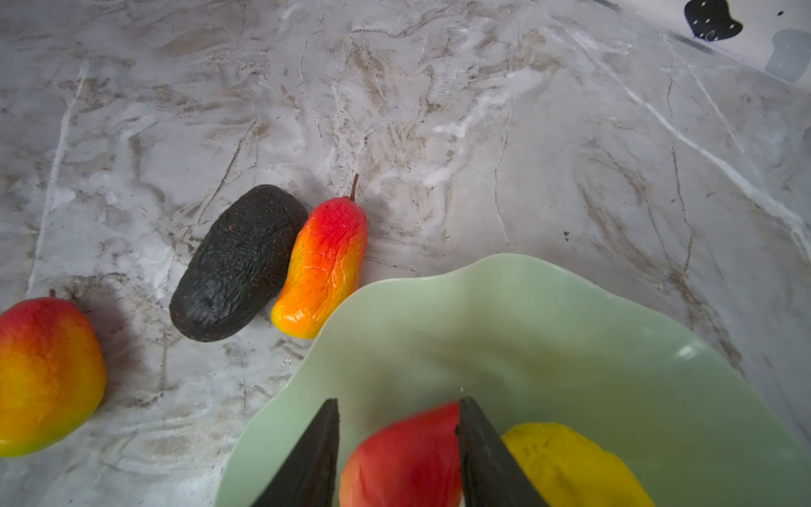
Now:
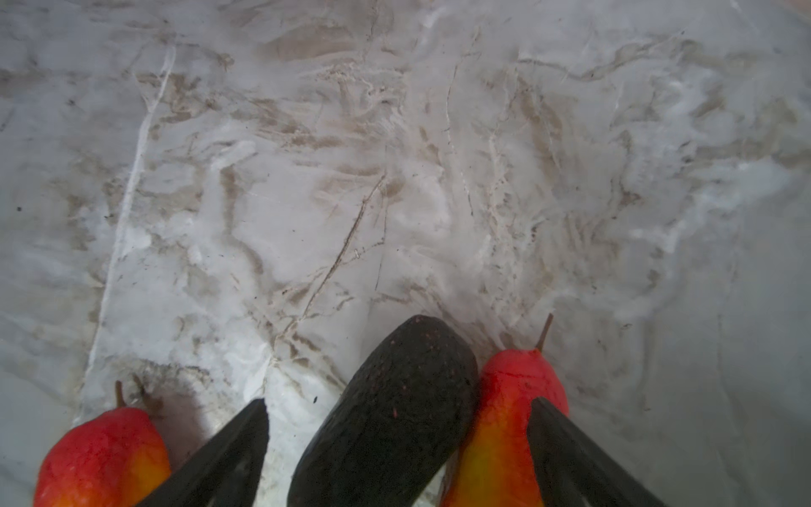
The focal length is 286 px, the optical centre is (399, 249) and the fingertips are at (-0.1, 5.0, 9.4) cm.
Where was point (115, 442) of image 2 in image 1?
[45, 307]
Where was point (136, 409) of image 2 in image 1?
[64, 300]
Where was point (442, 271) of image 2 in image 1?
[300, 176]
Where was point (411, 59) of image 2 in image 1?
[272, 42]
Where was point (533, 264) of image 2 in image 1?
[366, 161]
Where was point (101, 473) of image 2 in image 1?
[34, 321]
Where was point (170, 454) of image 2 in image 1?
[96, 332]
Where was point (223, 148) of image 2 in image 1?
[130, 123]
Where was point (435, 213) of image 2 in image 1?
[294, 140]
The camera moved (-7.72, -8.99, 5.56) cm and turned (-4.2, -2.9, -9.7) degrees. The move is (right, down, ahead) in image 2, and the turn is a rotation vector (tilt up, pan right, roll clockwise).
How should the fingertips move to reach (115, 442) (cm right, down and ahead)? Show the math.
Match in image 1: (45, 307)
Lens distortion: small
Without the rotation = (45, 307) rotated by (4.2, 2.9, 9.7) degrees = (78, 228)
Disparity in y = 228 − 442 = -214 px
Pixels from centre = 228 − 249 = -21 px
Depth = (focal length × move down − pixels from centre × move ahead) / disparity = (286 × (-8.99) − (-21) × 5.56) / (-214) = (-2571.14 − (-116.76)) / (-214) = -2454.38 / (-214) = 11.5 cm
Right of the camera ≈ -11.5 cm
Down from the camera ≈ 7.3 cm
Offset = (right, down, depth) − fingertips = (-11.5, 7.3, 11.5) − (-0.1, 5.0, 9.4) = (-11.4, 2.3, 2.1) cm
If I closed now, would that point be between the fingertips? no
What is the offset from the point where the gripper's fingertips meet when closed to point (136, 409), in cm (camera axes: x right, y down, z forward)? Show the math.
Match in image 1: (64, 300)
Lens distortion: small
Without the rotation = (64, 300) rotated by (4.2, 2.9, 9.7) degrees = (96, 224)
Disparity in y = 224 − 409 = -185 px
Pixels from centre = 224 − 249 = -25 px
Depth = (focal length × move down − pixels from centre × move ahead) / disparity = (286 × (-8.99) − (-25) × 5.56) / (-185) = (-2571.14 − (-139)) / (-185) = -2432.14 / (-185) = 13.1 cm
Right of the camera ≈ -12.1 cm
Down from the camera ≈ 6.9 cm
Offset = (right, down, depth) − fingertips = (-12.1, 6.9, 13.1) − (-0.1, 5.0, 9.4) = (-12.0, 1.9, 3.7) cm
If I closed now, would that point be between the fingertips? no
